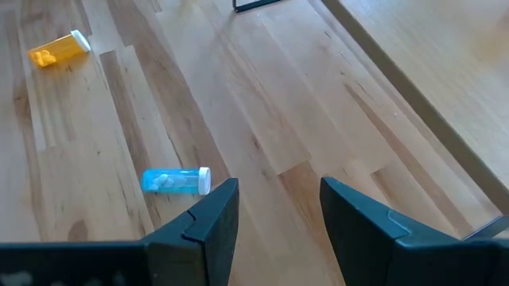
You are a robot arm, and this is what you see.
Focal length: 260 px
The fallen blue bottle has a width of 2.4 centimeters.
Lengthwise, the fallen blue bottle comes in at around 6.7 centimeters.
